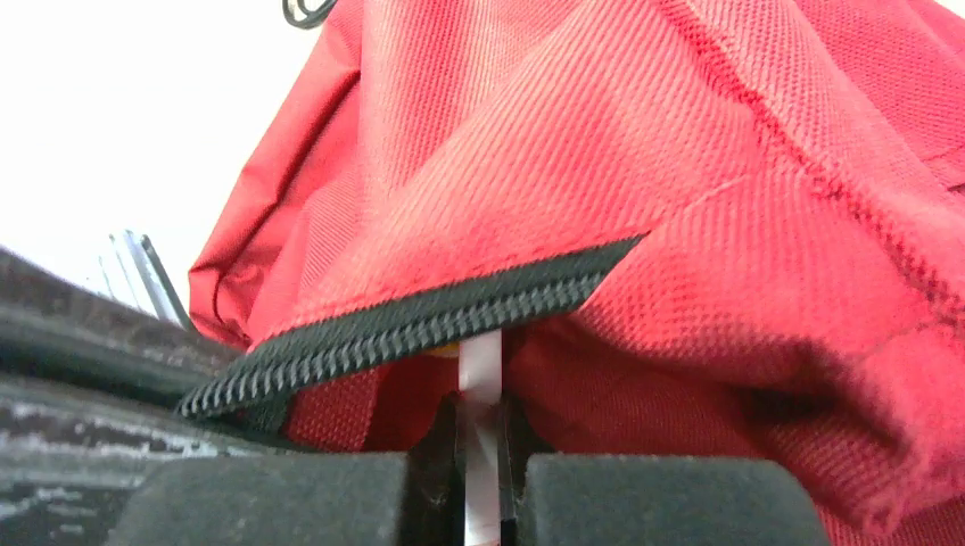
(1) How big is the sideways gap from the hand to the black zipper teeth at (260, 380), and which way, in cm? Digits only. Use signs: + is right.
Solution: -2.5
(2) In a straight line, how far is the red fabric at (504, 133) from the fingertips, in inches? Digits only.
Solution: 4.0
